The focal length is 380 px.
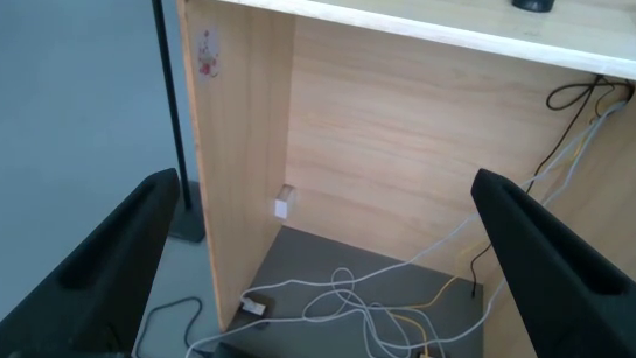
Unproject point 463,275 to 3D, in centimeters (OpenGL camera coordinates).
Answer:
(52.4, -34.9, -139.9)

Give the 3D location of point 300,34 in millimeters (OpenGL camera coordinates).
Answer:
(-47, 384, -1037)

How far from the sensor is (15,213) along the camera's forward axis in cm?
154.7

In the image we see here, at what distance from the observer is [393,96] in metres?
1.083

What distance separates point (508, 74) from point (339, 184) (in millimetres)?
593

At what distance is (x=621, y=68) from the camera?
0.429m

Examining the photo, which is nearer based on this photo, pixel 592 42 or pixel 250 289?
pixel 592 42

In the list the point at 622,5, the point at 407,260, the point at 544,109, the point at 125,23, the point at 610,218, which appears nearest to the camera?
the point at 622,5

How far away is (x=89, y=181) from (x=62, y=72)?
98.2 centimetres

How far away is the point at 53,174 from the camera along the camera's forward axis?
171.9cm

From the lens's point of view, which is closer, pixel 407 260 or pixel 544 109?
pixel 544 109

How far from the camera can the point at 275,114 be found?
3.479ft

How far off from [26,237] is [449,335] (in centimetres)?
163.0

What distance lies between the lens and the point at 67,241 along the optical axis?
4.807ft

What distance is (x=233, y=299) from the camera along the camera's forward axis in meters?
1.165

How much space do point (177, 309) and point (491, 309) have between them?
1.034 metres

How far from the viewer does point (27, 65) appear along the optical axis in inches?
90.72

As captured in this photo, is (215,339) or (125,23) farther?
(125,23)

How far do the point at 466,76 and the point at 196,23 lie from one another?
730 mm

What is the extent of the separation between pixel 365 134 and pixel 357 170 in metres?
0.139

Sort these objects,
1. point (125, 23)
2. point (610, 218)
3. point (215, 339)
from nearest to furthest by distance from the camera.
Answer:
point (610, 218)
point (215, 339)
point (125, 23)

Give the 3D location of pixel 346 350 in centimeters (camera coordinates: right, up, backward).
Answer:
(8.8, -53.8, -119.3)

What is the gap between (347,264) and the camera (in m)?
1.406
